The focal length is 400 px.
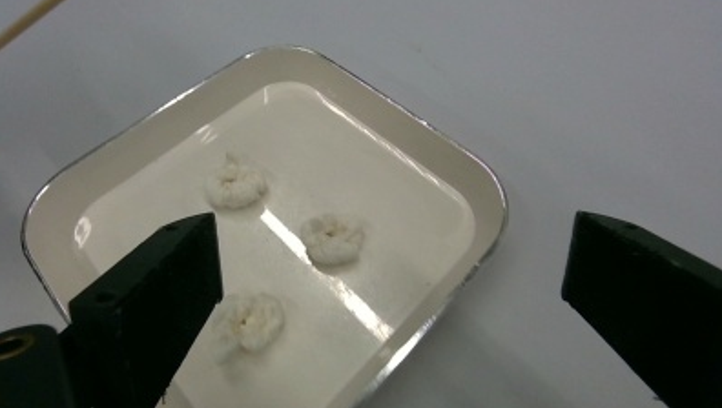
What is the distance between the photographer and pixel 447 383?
137 millimetres

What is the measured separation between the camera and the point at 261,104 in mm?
202

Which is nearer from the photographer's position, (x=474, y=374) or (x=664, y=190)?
(x=474, y=374)

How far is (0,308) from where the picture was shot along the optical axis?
152 mm

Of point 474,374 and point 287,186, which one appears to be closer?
point 474,374

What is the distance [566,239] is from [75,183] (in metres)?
0.207

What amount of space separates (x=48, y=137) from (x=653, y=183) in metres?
0.290

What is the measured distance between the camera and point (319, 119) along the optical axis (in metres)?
0.196

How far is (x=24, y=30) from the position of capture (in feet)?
0.794

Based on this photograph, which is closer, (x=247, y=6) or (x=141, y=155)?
(x=141, y=155)

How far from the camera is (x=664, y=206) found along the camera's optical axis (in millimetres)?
171

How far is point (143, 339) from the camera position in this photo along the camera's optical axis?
0.213 feet

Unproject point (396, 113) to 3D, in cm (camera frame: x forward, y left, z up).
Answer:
(17.6, -1.6, 4.0)

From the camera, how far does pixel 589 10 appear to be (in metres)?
0.241

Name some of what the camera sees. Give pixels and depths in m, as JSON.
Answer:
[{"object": "white square dish", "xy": [480, 193], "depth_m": 0.162}]

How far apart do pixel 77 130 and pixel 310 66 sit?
0.123 meters

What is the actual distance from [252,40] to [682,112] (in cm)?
23.3

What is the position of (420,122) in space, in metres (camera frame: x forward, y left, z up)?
(0.170, -0.025, 0.035)
